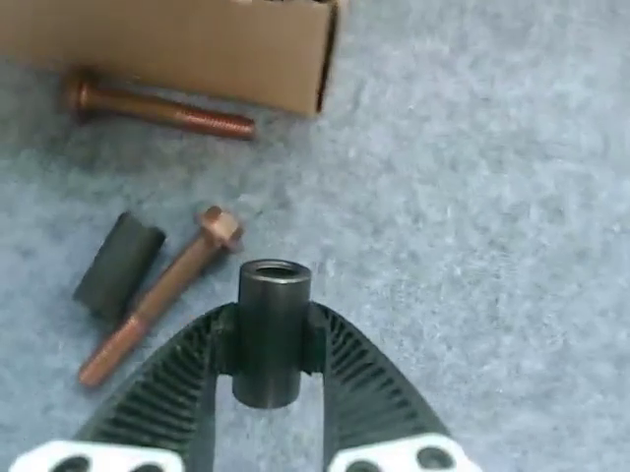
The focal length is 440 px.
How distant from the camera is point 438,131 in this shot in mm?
187

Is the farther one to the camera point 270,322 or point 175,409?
point 270,322

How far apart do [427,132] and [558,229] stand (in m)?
0.065

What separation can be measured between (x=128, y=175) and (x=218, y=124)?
0.042 metres

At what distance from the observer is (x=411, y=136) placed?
186 mm

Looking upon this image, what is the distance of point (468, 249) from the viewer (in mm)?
176

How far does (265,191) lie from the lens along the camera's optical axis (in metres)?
0.179

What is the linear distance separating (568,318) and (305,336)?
111mm

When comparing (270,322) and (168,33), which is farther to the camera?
(168,33)

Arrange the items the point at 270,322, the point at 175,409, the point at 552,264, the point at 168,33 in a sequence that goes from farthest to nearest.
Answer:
the point at 552,264, the point at 168,33, the point at 270,322, the point at 175,409

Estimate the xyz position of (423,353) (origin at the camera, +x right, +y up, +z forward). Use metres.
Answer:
(0.038, -0.044, 0.166)

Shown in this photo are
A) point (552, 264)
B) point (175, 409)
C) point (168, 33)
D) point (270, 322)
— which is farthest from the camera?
point (552, 264)

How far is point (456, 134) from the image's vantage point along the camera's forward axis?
186mm

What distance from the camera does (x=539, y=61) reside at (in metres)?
0.196

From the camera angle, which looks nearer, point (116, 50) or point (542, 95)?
point (116, 50)

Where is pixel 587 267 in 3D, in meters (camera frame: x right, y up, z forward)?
(0.104, -0.012, 0.175)

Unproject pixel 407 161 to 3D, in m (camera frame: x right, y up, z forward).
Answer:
(0.035, 0.031, 0.183)

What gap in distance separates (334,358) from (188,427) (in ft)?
0.116

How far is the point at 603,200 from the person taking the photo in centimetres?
18.1

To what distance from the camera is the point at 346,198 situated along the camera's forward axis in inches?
7.06

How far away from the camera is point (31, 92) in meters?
0.188

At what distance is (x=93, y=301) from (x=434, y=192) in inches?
5.25

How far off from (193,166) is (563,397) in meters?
0.167
